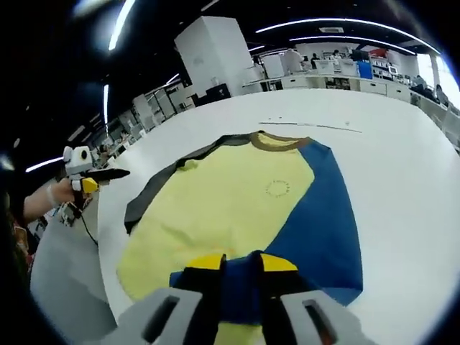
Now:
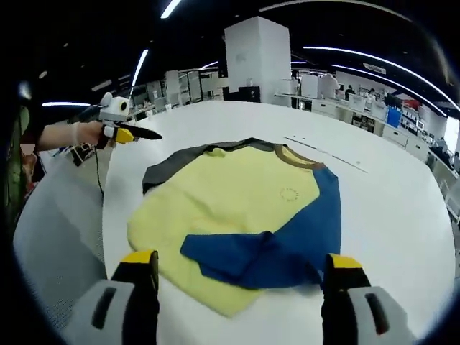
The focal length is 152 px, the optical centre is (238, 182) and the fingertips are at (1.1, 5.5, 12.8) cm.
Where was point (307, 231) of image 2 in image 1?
[311, 229]
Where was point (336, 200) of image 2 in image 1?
[336, 176]
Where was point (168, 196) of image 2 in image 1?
[146, 232]
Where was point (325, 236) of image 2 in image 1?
[334, 228]
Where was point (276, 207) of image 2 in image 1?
[265, 210]
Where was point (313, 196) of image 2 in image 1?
[307, 181]
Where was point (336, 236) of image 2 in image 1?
[348, 223]
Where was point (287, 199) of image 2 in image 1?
[276, 195]
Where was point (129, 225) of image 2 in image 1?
[118, 272]
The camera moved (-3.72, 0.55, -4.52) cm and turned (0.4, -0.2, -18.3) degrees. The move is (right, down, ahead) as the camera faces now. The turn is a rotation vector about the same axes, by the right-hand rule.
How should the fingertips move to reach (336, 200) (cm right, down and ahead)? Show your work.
Same point in image 1: (336, 176)
Lens distortion: too large to triangulate
Depth by eye: about 21.4 cm
Right of the camera: about 16.2 cm
Down from the camera: about 3.0 cm
Offset = (right, down, depth) - fingertips = (16.2, 3.0, 21.4) - (1.1, 5.5, 12.8) = (15.1, -2.5, 8.6) cm
Between the fingers? no
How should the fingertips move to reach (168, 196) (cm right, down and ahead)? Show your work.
Same point in image 1: (146, 232)
Lens distortion: too large to triangulate
Depth by eye: about 23.1 cm
Right of the camera: about -11.5 cm
Down from the camera: about 2.4 cm
Offset = (right, down, depth) - fingertips = (-11.5, 2.4, 23.1) - (1.1, 5.5, 12.8) = (-12.6, -3.1, 10.3) cm
Between the fingers? no
